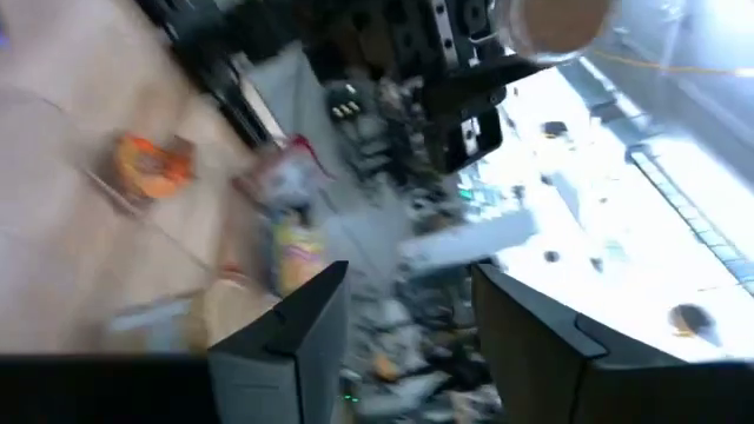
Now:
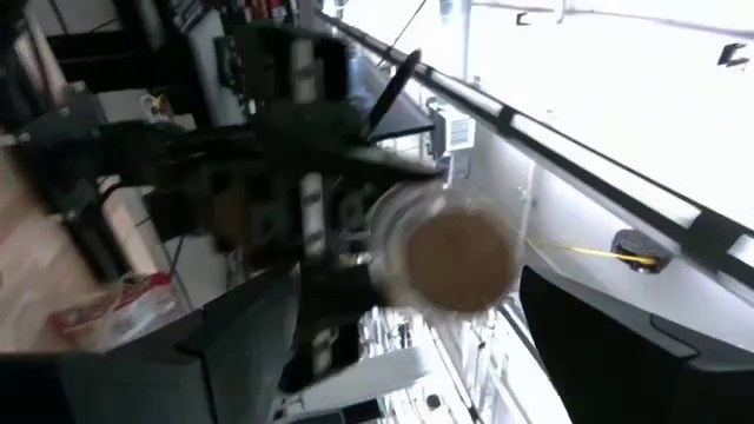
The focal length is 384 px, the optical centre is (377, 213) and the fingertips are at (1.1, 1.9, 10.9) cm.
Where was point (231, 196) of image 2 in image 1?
[374, 26]
